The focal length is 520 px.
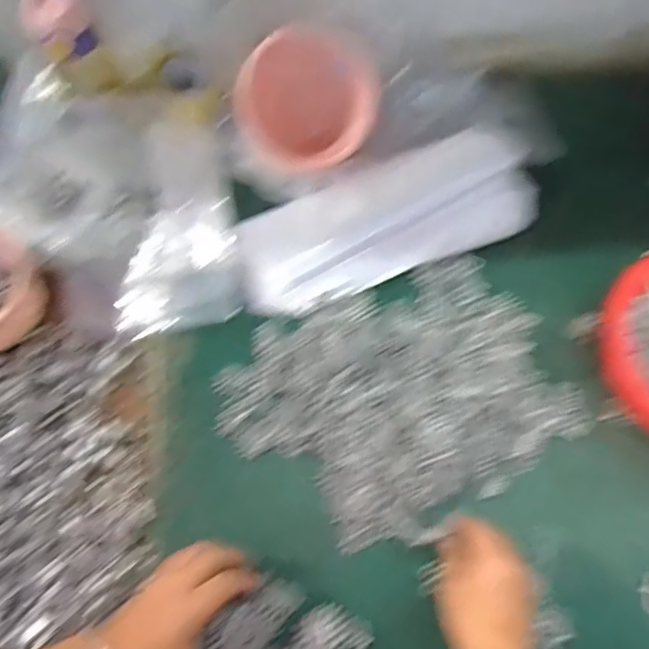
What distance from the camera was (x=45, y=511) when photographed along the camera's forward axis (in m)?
0.519

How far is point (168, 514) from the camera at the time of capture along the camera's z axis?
0.525 metres

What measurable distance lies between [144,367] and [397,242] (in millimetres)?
325

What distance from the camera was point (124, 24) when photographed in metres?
0.711

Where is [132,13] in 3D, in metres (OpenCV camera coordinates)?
(-0.267, -0.432, 0.729)

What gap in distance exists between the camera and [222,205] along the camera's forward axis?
62.9 centimetres

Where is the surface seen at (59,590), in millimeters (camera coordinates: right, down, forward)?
(-249, 250, 493)

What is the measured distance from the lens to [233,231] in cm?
61.0

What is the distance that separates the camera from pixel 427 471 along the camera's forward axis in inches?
19.92

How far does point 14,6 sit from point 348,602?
0.644 m

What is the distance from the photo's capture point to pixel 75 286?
0.638 metres

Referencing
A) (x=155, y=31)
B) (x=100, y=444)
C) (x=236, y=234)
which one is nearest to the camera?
(x=100, y=444)

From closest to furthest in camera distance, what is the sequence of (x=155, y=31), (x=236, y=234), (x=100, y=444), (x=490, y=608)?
(x=490, y=608)
(x=100, y=444)
(x=236, y=234)
(x=155, y=31)

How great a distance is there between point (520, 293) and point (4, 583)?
0.610 meters

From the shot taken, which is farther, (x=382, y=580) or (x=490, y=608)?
(x=382, y=580)

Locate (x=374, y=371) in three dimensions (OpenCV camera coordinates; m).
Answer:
(0.052, 0.049, 0.549)

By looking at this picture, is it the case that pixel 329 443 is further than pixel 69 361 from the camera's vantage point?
No

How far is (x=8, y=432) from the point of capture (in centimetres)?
53.7

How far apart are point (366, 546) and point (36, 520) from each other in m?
0.325

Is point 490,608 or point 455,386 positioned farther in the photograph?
point 455,386

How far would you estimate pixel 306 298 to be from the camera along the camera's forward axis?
1.936 ft

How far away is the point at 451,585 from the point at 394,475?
111 mm

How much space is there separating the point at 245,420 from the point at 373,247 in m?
0.244
